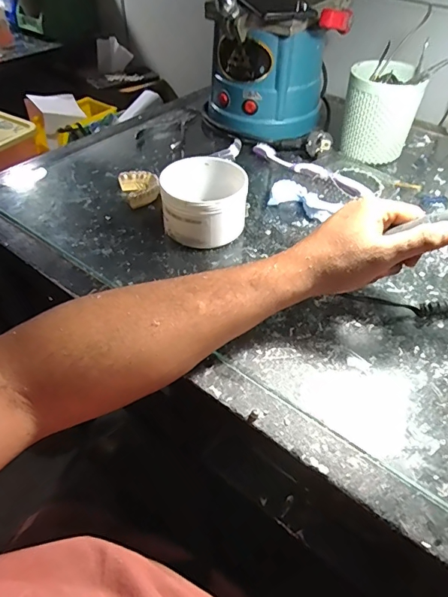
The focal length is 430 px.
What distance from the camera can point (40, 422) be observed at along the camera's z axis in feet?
1.01

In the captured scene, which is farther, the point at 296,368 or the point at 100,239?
the point at 100,239

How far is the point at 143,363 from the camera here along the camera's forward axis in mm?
314

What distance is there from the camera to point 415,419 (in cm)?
33.2

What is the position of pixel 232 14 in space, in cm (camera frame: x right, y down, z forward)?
(1.0, -33.8, 51.4)

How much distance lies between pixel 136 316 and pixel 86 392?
6.4 cm

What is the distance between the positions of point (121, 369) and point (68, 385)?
0.124ft

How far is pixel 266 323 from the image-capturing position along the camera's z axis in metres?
0.39

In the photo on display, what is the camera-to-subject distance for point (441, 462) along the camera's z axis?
0.31 m

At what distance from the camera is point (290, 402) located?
13.40 inches

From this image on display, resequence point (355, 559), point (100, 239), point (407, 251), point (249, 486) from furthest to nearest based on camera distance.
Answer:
point (100, 239), point (249, 486), point (355, 559), point (407, 251)

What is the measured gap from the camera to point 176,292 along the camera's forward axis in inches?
13.33

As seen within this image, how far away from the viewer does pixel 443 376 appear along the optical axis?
358 millimetres

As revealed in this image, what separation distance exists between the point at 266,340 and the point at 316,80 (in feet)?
1.41

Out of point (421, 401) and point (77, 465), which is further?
point (77, 465)

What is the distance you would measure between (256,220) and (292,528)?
1.056 ft

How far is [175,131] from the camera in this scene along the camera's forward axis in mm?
662

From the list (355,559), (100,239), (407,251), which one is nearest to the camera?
(407,251)

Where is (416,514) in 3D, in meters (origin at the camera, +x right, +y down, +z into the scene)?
(0.127, 0.142, 0.284)

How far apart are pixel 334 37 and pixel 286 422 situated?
673mm

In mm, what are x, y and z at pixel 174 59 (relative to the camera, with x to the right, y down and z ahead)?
(-126, -600, 1085)

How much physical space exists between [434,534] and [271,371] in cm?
15.5

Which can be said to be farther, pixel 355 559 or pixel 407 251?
pixel 355 559
